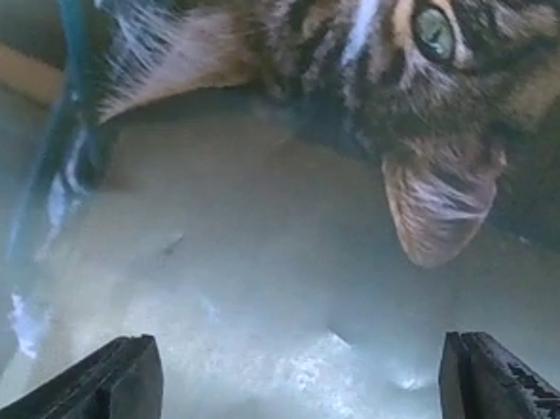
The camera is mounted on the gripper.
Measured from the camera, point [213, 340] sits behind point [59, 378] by 0.08 m.
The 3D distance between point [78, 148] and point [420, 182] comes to 0.08 m.
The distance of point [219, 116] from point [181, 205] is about 0.02 m.
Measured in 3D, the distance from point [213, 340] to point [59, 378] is 0.09 m.
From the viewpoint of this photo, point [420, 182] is 0.20 m away.
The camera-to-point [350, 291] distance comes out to 0.21 m.
